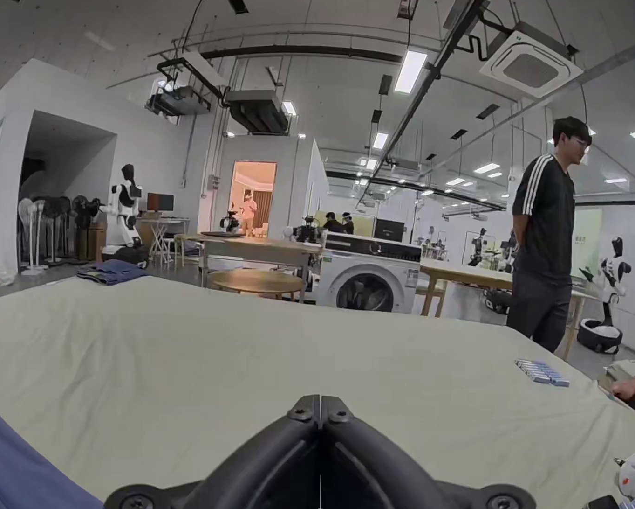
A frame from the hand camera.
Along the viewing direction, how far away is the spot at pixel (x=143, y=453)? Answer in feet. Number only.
0.7
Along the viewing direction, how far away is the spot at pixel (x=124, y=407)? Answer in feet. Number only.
0.9
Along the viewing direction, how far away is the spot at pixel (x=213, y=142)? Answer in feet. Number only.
19.1
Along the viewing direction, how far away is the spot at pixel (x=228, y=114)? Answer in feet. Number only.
20.1
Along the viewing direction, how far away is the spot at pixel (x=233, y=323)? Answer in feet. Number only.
2.3
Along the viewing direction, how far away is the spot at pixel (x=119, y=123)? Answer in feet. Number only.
12.1
